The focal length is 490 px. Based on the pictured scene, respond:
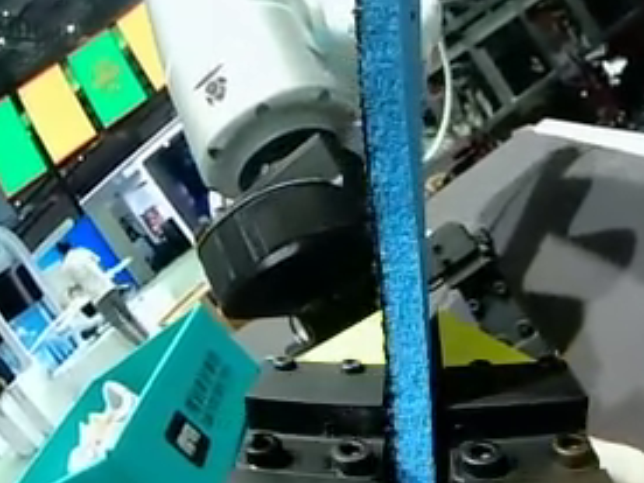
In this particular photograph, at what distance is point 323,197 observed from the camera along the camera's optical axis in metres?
0.191

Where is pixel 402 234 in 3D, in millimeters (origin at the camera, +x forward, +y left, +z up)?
(72, -12, 1)

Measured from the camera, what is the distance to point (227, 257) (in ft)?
0.605

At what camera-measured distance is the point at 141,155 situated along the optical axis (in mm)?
6769

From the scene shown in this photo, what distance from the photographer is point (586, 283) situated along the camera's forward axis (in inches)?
15.73

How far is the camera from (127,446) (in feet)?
1.430

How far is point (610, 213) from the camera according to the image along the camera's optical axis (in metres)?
0.455

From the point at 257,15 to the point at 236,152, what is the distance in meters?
0.080

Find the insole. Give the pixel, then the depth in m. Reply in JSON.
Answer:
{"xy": [390, 113], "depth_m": 0.066}

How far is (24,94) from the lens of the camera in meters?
6.405

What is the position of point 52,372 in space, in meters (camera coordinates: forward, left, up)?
(5.108, 3.226, -1.684)

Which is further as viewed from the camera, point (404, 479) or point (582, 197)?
point (582, 197)

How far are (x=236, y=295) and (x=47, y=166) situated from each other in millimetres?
7703

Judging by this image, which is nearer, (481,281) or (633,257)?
(481,281)

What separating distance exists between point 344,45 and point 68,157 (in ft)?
24.608

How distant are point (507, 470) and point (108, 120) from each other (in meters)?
7.571

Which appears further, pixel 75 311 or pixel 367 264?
pixel 75 311

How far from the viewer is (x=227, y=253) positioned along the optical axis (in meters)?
0.185
